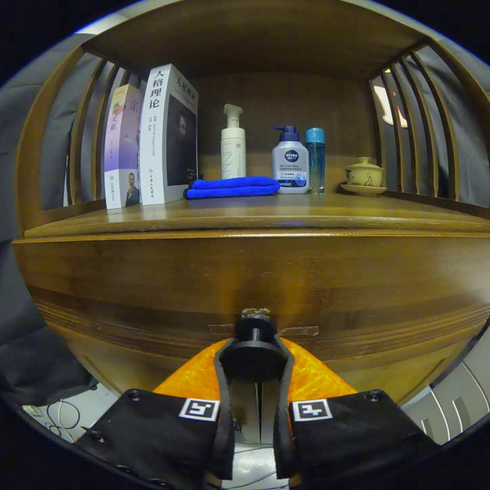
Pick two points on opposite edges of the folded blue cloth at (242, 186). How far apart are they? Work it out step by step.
Actual size ≈ 13.4 cm
Opposite edges: (187, 190), (280, 184)
Size in pixels = √((280 - 187)² + (190 - 184)²) = 93 px
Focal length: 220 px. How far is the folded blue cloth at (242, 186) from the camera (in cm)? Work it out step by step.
Depth = focal length × actual size / size in pixels = 220 × 13.4 / 93 = 31.7 cm
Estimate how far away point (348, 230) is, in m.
0.131
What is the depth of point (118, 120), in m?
0.212
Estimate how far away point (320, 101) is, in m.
0.376
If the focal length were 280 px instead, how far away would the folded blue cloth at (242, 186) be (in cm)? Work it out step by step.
Depth = focal length × actual size / size in pixels = 280 × 13.4 / 93 = 40.3 cm
